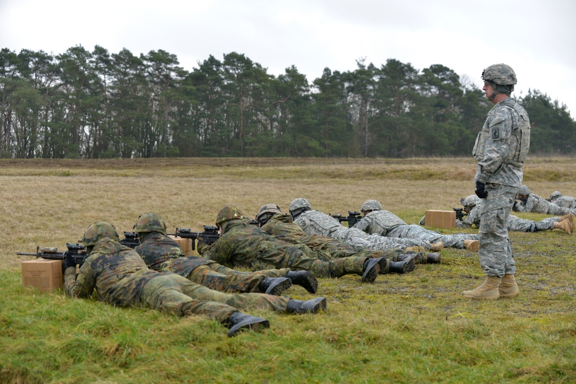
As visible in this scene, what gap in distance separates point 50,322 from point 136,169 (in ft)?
91.0

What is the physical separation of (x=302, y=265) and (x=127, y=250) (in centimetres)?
279

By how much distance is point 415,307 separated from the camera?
249 inches

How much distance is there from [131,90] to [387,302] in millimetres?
48894

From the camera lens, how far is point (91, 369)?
433 cm

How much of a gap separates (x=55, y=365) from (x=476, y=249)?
8.16 m

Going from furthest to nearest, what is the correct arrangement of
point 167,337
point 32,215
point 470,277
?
point 32,215
point 470,277
point 167,337

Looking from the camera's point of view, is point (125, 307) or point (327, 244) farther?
point (327, 244)

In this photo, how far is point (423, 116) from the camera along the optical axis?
57.7 metres

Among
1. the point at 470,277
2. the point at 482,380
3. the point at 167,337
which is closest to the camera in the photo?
the point at 482,380

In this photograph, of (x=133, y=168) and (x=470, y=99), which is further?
(x=470, y=99)

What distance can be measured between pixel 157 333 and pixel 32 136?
50.7 m

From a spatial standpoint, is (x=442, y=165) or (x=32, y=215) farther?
(x=442, y=165)

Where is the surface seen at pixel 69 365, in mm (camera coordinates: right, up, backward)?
(-1769, -1406, -4426)

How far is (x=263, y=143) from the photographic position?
2056 inches

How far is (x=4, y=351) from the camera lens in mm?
4563

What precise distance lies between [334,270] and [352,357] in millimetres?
3641

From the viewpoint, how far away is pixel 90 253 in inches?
256

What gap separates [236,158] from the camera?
128 feet

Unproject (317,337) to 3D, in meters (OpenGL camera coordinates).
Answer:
(0.27, -1.30, -4.89)

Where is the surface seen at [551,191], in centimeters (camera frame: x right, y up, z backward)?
(1259, 3, -2620)

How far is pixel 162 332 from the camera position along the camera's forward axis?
16.1ft

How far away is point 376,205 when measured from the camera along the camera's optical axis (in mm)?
12447
